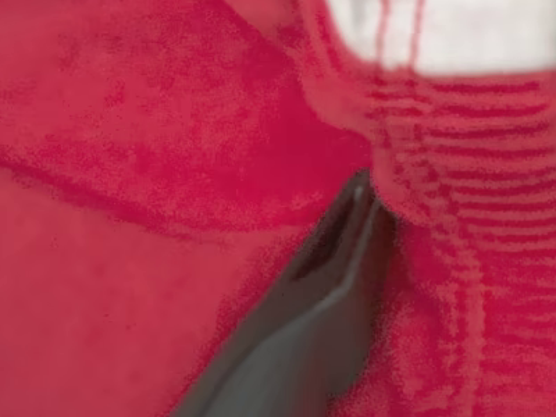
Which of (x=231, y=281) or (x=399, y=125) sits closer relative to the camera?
(x=399, y=125)

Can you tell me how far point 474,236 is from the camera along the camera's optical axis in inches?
3.03

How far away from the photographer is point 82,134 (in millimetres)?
141

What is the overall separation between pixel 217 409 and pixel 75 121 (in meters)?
0.081

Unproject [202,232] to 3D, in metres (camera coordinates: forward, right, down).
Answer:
(0.122, -0.011, 0.004)

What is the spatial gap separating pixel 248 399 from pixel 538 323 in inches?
1.29

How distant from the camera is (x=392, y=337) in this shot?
93 millimetres

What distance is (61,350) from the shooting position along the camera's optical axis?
12.7 centimetres

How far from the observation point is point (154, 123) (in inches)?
5.24

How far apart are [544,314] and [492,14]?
3.8 centimetres

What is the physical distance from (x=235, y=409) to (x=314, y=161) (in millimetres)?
49

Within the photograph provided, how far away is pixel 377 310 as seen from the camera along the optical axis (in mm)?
94

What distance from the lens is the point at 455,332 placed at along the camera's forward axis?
3.33 inches

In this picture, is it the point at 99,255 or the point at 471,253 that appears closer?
the point at 471,253

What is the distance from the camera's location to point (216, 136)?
0.413 ft

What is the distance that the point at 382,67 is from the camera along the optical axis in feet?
0.210

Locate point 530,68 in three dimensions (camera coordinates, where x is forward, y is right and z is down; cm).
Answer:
(5.7, 2.2, -1.2)

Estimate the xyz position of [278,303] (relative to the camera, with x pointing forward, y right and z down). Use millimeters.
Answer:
(86, 0, 11)

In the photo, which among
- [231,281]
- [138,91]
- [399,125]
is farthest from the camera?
[138,91]

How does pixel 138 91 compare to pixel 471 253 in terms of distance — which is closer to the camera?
pixel 471 253

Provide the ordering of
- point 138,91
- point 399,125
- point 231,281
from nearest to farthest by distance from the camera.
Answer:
1. point 399,125
2. point 231,281
3. point 138,91

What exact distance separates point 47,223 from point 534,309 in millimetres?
90
